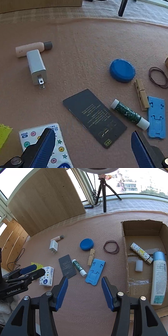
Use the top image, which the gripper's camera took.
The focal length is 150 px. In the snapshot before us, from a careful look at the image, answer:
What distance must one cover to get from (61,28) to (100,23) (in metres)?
0.106

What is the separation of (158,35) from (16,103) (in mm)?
407

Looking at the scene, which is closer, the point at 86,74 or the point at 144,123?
the point at 144,123

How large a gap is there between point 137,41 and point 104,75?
156 millimetres

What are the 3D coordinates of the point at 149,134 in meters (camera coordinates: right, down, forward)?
(0.105, 0.082, 0.216)

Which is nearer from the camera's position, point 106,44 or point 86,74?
point 86,74

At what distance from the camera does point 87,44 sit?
308 millimetres

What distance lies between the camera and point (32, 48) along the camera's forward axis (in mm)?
259

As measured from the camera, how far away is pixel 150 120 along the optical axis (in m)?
0.229

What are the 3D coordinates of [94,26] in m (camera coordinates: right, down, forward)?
(0.025, -0.141, 0.349)

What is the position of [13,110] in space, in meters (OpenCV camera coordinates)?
(-0.108, 0.040, 0.208)

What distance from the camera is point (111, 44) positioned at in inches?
12.63

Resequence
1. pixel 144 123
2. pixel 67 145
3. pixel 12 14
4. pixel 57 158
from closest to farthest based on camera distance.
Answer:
pixel 57 158
pixel 67 145
pixel 144 123
pixel 12 14

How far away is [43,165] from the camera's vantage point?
8.5 centimetres

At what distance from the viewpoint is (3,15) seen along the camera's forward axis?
337 millimetres

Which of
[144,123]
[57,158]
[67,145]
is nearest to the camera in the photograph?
[57,158]

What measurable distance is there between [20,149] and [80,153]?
0.279 ft

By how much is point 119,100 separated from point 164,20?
432 mm

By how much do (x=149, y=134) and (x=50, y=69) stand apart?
0.662 feet

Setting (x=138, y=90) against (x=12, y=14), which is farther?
(x=12, y=14)

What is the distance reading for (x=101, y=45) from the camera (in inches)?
12.33

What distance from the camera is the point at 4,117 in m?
0.200

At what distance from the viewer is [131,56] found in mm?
313
